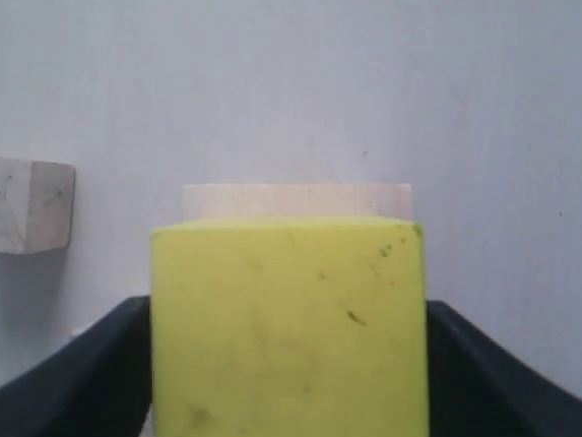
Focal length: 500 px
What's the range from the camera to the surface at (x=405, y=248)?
About 108mm
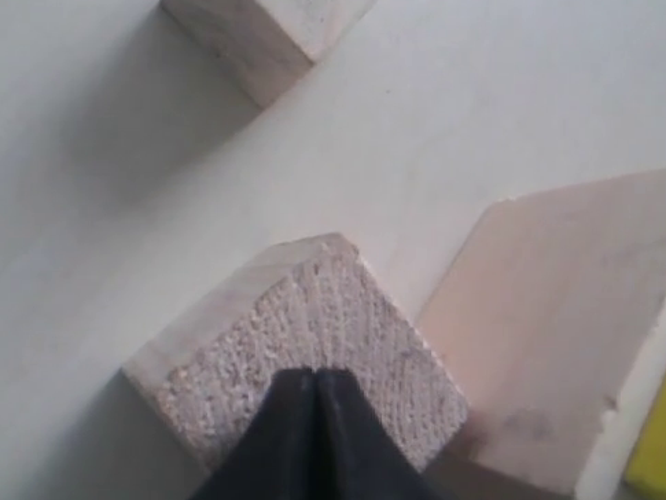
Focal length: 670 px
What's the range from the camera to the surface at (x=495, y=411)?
About 145mm
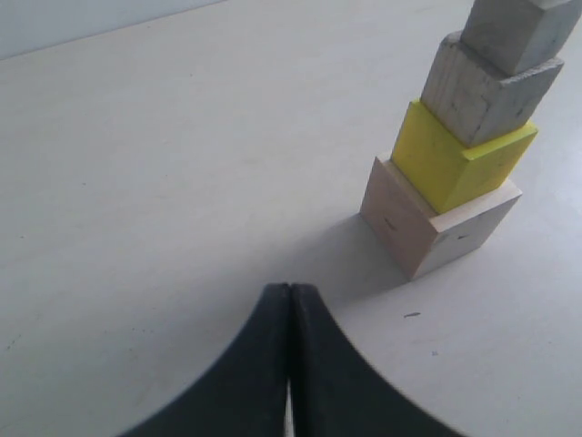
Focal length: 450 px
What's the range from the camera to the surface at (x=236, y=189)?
About 430mm
